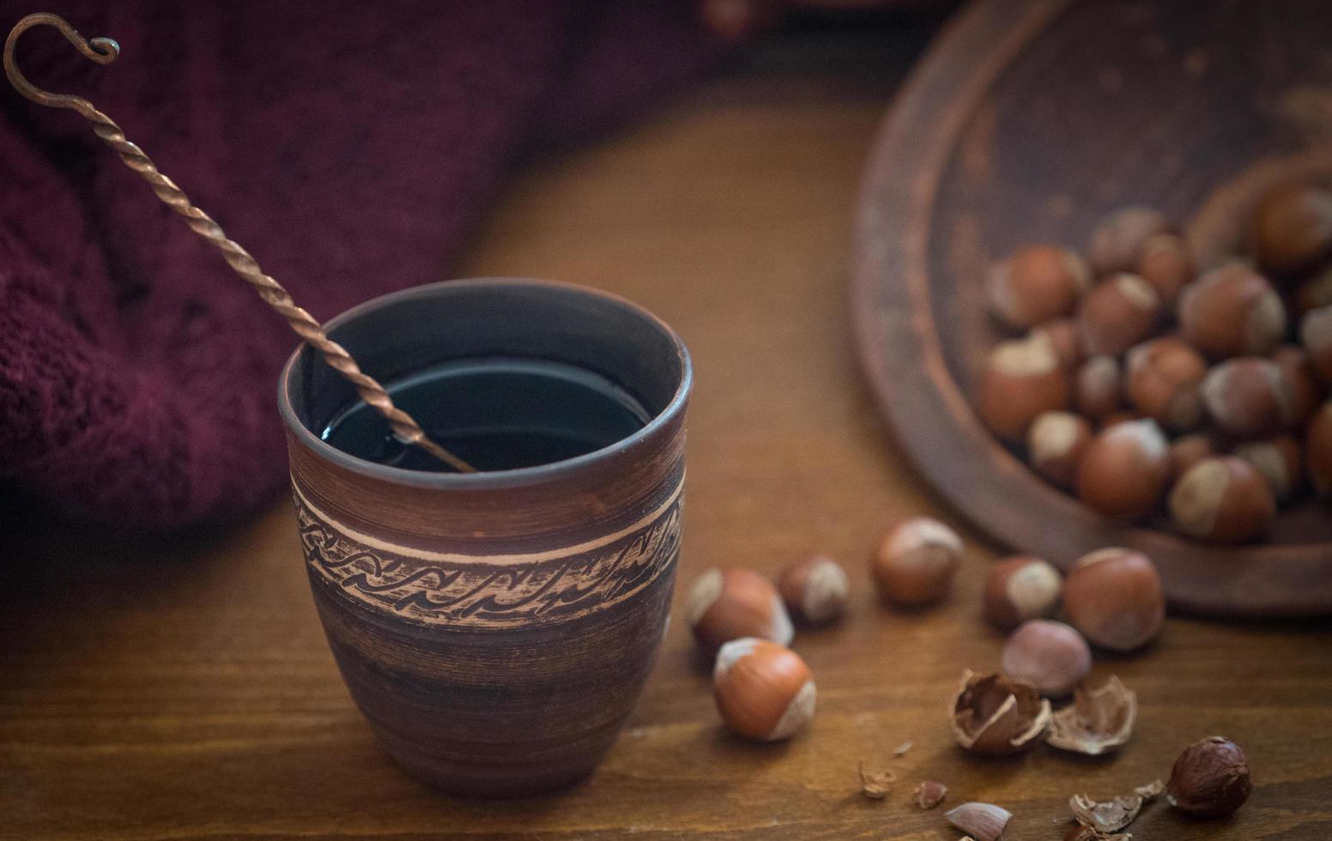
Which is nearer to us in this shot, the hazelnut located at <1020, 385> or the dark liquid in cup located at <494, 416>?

The dark liquid in cup

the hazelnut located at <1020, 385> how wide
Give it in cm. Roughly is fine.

2 centimeters

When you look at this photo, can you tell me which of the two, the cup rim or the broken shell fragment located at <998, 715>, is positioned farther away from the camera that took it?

The broken shell fragment

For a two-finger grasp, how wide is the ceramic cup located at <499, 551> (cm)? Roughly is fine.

9 centimeters

